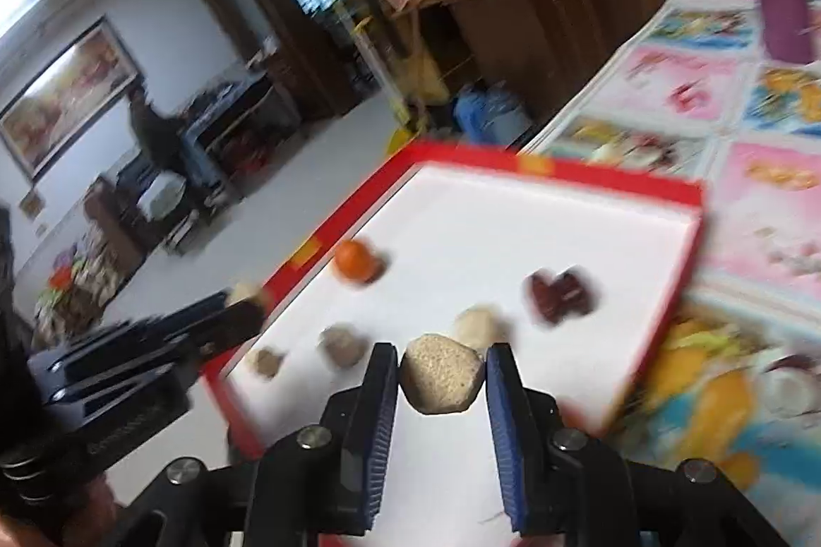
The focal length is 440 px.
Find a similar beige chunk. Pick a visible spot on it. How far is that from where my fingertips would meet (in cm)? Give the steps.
Where the fingertips would meet: at (441, 368), depth: about 12.9 cm
Similar beige chunk: at (441, 375), depth: about 11.5 cm
Forward = object depth - fingertip depth = 11.5 - 12.9 = -1.4 cm
Right of the fingertips: about 0.0 cm
Down from the fingertips: about -0.2 cm
Straight-line distance = sqrt(forward^2 + right^2 + down^2) = sqrt((-1.4)^2 + 0.0^2 + (-0.2)^2) = 1.4 cm
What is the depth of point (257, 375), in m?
0.28
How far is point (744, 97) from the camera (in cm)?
28.6
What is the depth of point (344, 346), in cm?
24.9
